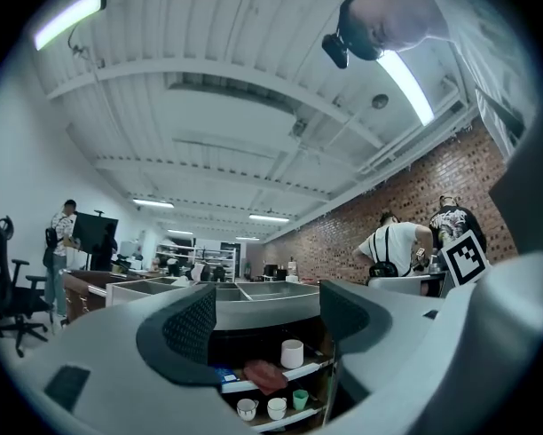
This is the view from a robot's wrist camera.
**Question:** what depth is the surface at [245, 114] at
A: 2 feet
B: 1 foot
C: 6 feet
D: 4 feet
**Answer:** D

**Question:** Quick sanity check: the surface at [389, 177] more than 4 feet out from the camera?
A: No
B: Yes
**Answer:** B

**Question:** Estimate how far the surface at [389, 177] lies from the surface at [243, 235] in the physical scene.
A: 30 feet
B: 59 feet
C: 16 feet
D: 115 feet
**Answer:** C

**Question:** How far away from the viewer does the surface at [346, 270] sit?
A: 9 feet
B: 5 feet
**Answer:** A

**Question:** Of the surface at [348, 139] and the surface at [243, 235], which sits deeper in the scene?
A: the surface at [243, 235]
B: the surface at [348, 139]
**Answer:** A

